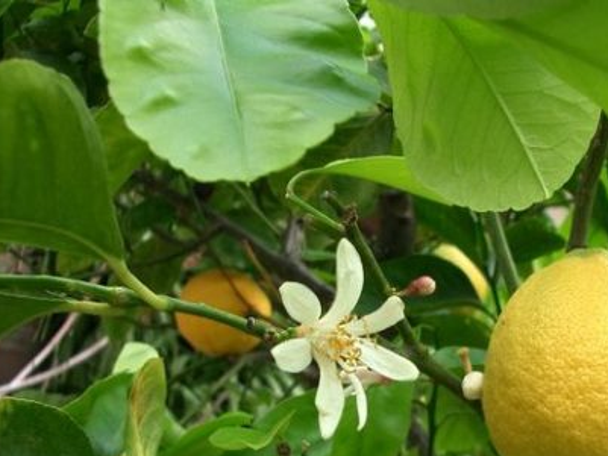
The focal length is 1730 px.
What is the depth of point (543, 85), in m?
0.419
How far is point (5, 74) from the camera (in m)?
0.356
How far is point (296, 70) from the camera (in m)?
0.373
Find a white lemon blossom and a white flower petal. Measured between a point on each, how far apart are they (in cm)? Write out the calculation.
White lemon blossom: at (340, 341), depth ≈ 47.5 cm
White flower petal: at (344, 285), depth ≈ 46.9 cm
Offset in the image plane ≈ 1.5 cm
Depth offset = 47.5 - 46.9 = 0.6 cm
Total distance = sqrt(offset in the image plane^2 + depth offset^2) = sqrt(1.5^2 + 0.6^2) = 1.6 cm
